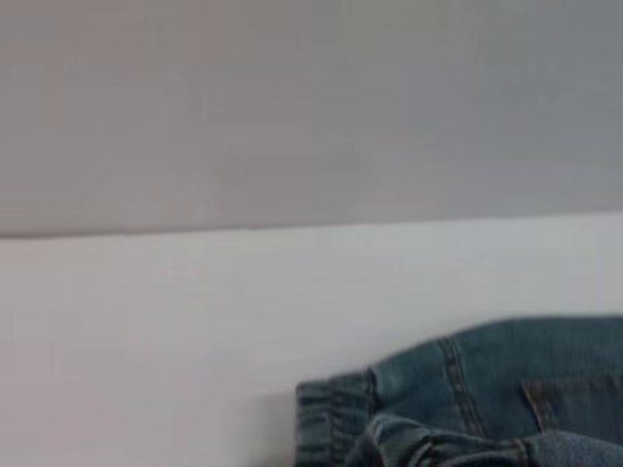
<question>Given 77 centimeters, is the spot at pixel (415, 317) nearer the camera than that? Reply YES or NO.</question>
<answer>YES</answer>
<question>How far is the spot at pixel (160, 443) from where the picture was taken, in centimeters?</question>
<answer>29.8 centimeters</answer>
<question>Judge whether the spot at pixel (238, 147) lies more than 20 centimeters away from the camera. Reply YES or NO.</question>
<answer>YES</answer>
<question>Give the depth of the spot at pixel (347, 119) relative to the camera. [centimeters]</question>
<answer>38.5 centimeters</answer>
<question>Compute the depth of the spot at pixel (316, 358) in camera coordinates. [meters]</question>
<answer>0.332 meters</answer>
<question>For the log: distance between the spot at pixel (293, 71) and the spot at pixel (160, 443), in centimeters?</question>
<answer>22.0 centimeters</answer>
